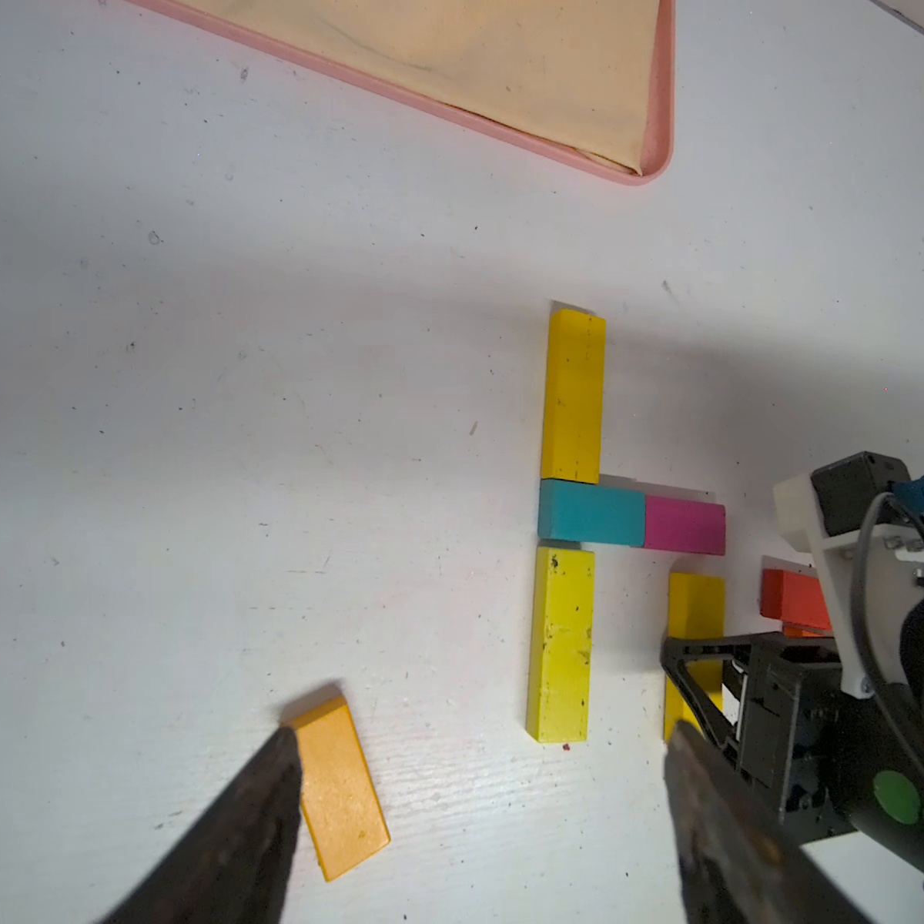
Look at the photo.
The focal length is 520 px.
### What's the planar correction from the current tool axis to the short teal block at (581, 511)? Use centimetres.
right by 5.5 and down by 6.2

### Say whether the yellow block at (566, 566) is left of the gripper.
nope

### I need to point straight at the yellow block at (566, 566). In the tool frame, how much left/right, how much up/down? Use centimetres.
right by 4.6 and down by 8.2

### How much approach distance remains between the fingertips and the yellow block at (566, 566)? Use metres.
0.153

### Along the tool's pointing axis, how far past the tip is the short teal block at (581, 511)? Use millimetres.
170

